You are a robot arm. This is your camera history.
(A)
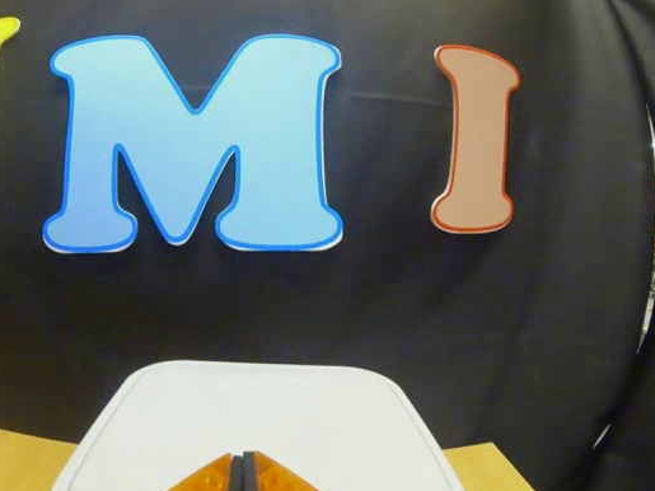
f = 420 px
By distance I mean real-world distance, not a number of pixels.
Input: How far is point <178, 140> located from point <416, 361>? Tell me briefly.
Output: Approximately 45.0 centimeters.
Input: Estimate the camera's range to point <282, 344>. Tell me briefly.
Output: 48.0 centimeters.
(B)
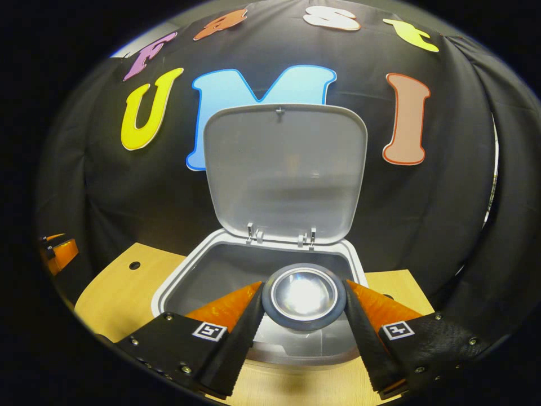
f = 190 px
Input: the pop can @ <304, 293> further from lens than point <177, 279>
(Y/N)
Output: N
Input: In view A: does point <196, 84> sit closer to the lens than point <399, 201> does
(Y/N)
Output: Y
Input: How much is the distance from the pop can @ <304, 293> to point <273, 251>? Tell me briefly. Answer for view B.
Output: 14.0 centimeters or so.
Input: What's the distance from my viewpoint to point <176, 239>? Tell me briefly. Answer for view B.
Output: Its depth is about 52.8 centimeters.
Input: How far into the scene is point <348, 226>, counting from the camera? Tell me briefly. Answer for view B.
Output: Depth: 21.5 centimeters.
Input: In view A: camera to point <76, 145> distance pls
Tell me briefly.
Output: Point <76, 145> sits about 37.9 centimeters away.
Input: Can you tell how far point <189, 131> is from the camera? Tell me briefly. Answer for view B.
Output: It's roughly 38.4 centimeters from the lens.
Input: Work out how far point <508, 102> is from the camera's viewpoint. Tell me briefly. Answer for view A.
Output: Somewhere near 51.4 centimeters.
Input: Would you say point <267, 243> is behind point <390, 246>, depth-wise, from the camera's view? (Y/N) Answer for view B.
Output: N
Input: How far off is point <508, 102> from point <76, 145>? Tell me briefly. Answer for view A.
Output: ~56.6 centimeters
